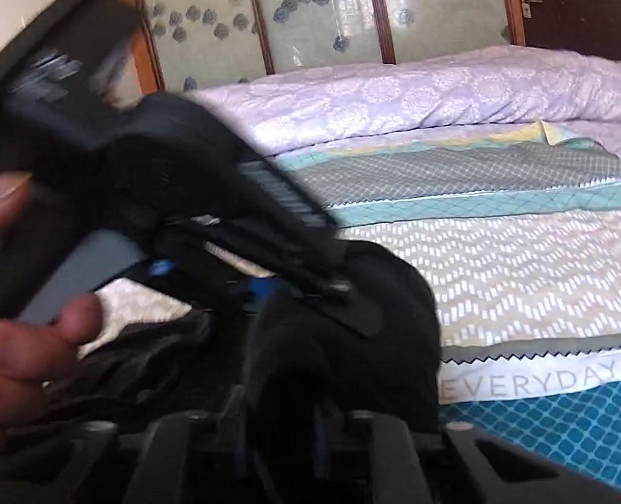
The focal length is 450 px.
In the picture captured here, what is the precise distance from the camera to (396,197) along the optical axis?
2.168 ft

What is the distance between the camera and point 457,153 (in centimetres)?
79.7

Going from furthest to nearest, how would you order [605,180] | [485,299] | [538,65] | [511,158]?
1. [538,65]
2. [511,158]
3. [605,180]
4. [485,299]

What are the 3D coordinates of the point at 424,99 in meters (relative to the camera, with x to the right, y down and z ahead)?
(0.290, -0.386, 1.068)

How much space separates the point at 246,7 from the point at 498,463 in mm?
2445

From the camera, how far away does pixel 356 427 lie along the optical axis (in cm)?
9.0

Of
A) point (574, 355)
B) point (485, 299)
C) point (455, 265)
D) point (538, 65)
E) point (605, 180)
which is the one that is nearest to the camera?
point (574, 355)

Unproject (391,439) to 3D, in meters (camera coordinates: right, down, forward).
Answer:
(0.016, 0.035, 0.080)

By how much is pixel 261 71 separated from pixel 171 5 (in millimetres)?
647

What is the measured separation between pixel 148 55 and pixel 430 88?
1.804 m

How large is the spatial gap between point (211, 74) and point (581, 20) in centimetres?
208.4

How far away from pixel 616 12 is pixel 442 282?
2.594 m

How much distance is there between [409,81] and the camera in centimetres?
109.9

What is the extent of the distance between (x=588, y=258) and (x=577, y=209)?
0.473ft

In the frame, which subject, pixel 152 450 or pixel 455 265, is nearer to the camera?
pixel 152 450

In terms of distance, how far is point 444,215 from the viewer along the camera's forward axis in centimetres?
58.5

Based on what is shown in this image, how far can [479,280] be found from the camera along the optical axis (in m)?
0.422

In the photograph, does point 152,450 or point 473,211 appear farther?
point 473,211

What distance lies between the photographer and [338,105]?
44.48 inches

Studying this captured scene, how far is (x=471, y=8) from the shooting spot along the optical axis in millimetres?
1909

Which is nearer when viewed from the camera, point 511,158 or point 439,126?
point 511,158

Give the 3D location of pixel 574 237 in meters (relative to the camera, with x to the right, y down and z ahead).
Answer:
(0.317, -0.023, 0.473)

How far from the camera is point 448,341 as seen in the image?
34.7cm
